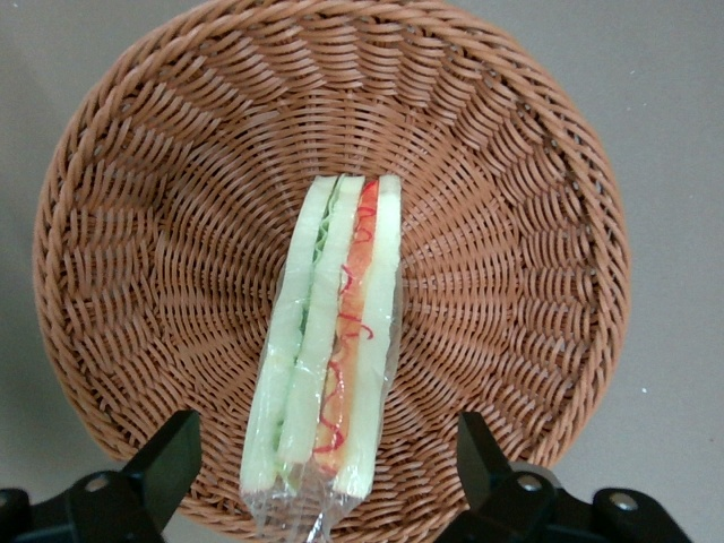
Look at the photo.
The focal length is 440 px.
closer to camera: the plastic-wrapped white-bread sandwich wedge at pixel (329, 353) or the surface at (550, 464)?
the plastic-wrapped white-bread sandwich wedge at pixel (329, 353)
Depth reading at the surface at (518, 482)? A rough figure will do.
about 104 mm
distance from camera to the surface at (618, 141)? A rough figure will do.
about 250 mm
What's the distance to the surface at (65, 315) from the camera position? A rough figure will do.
about 224 mm
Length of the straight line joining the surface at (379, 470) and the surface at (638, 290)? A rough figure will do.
about 195 mm
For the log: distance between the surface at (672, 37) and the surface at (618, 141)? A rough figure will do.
about 58 mm
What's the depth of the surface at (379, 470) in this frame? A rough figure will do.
about 271 mm
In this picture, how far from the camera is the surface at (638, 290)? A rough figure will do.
about 270 mm
